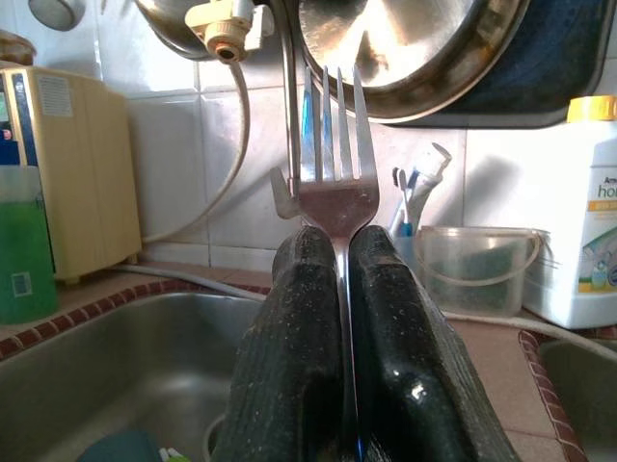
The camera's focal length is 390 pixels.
quick check: the spot at <550, 437> or the spot at <213, 85> closer to cam? -> The spot at <550, 437>.
Depth to the spot at <245, 35>, please. -> 34.5 cm.
Tell me the distance from the camera to the spot at <87, 194>. -> 53.0 cm.
At what distance from the camera does the spot at <409, 302> appear? -> 6.4 cm.
Estimate depth: the spot at <383, 24>. -> 41.5 cm.
How much distance separates the camera from the spot at <576, 52>? -> 38.8 cm.
